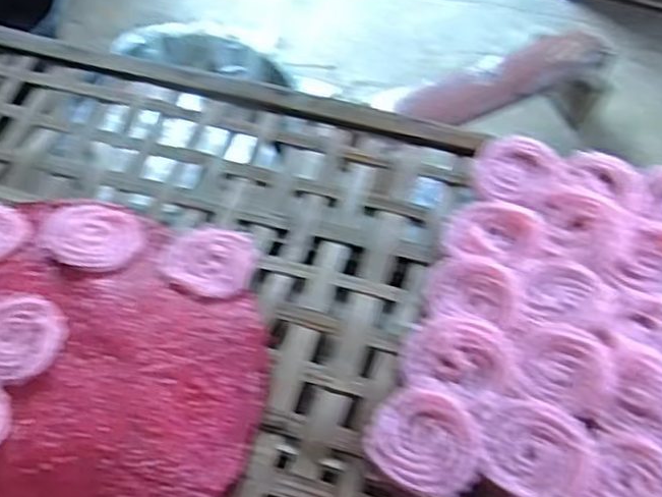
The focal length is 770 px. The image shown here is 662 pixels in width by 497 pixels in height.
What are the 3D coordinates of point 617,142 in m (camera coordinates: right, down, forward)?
(0.615, -0.231, 1.845)

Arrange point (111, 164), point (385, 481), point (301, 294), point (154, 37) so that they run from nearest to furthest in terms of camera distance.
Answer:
1. point (385, 481)
2. point (301, 294)
3. point (111, 164)
4. point (154, 37)

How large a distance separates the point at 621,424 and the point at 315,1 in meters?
1.71

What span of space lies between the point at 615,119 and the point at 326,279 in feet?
4.56

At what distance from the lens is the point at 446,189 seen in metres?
0.69

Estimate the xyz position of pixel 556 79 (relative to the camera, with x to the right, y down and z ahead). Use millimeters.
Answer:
(475, -362, 1799)

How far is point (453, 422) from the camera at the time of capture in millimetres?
557

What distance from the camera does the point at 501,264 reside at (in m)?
0.64

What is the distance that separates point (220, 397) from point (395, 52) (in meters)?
1.57

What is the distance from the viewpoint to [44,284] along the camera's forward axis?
0.59 meters

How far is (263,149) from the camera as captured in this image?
27.85 inches

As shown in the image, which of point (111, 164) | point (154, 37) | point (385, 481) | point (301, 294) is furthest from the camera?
point (154, 37)

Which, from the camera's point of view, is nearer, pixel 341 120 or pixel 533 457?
pixel 533 457

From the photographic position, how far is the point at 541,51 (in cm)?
177.0

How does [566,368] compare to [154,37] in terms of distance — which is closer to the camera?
[566,368]

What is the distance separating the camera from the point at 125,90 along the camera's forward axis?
0.74m

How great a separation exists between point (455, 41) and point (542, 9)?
220mm

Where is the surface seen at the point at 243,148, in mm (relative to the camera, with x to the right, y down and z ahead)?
(-82, -92, 708)

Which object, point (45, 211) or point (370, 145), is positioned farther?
point (370, 145)

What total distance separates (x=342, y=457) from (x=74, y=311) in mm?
231

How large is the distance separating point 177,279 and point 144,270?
28mm

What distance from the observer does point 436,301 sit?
2.047ft

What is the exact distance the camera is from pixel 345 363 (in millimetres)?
593
